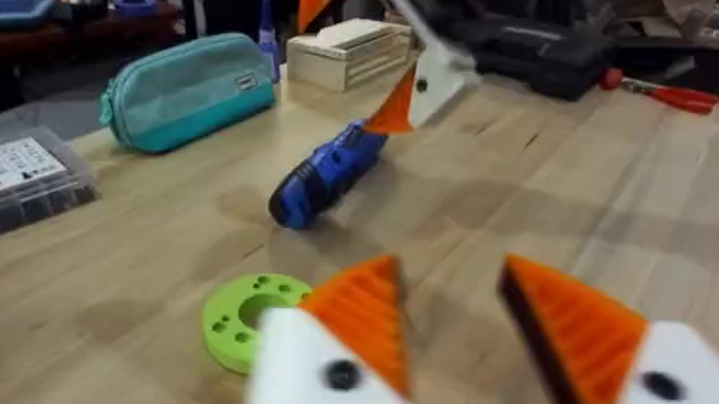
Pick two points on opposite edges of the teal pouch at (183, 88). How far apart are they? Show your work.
Physical span ~ 10.4 cm
Edges: (167, 50), (204, 135)
Span in the image = sqrt((204 - 167)**2 + (135 - 50)**2) = 93 px
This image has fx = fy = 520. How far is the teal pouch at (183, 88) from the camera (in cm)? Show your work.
Distance from the camera = focal length * physical span / span in the image = 520 * 10.4 / 93 = 58.2 cm
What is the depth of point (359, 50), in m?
0.79
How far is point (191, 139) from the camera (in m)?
0.64
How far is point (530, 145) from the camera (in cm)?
65.6
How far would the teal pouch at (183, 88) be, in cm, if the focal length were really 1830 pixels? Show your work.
Distance from the camera = focal length * physical span / span in the image = 1830 * 10.4 / 93 = 204.6 cm
